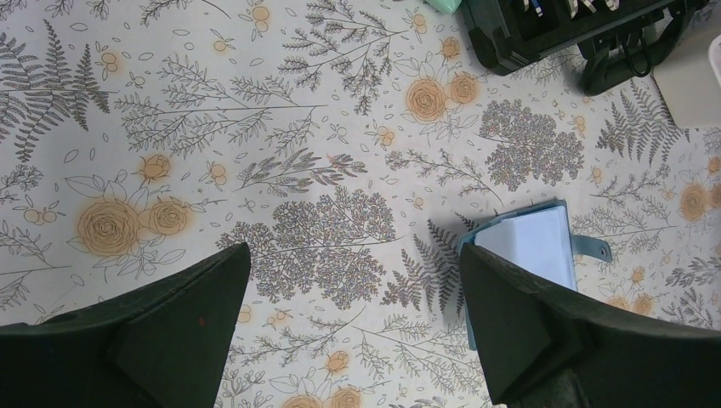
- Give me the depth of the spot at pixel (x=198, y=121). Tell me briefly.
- That's 28.3 centimetres.
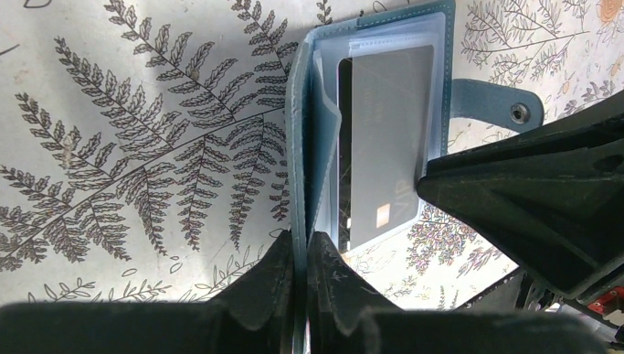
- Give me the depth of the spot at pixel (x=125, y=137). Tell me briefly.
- That's 12.4 centimetres.
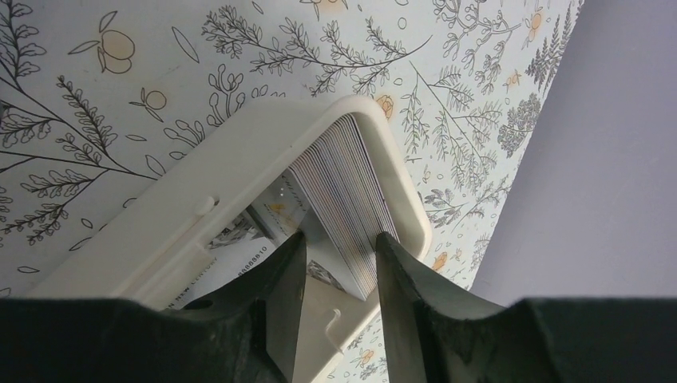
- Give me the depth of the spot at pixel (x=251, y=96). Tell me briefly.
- That's 14.8 centimetres.
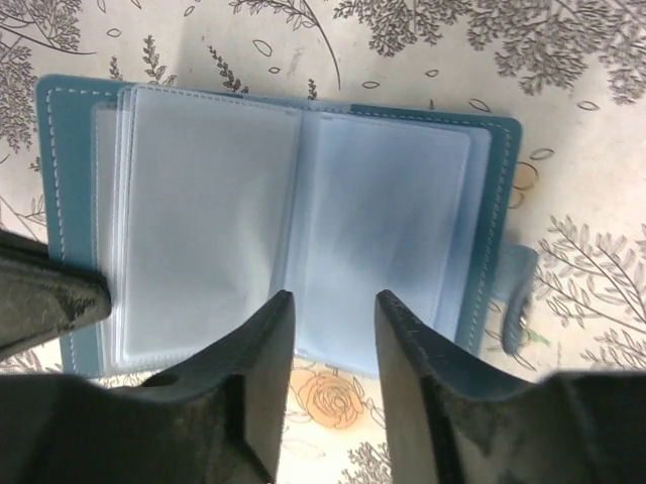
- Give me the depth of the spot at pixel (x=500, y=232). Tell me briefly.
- That's 14.4 centimetres.
